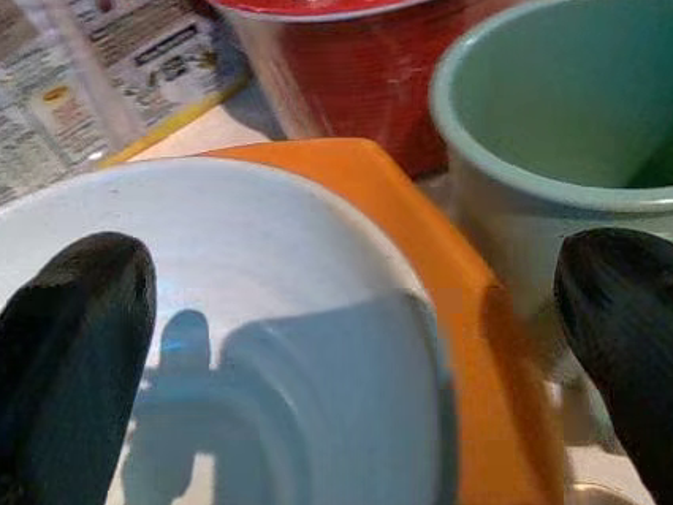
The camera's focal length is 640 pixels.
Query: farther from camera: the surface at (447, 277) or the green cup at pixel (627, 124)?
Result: The green cup at pixel (627, 124).
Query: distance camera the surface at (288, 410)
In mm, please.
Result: 158 mm.
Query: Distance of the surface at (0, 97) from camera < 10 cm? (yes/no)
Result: No.
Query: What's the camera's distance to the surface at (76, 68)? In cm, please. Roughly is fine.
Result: 27 cm.
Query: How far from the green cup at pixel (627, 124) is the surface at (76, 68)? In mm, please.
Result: 217 mm.
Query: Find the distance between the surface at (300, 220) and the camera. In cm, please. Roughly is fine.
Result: 14 cm.
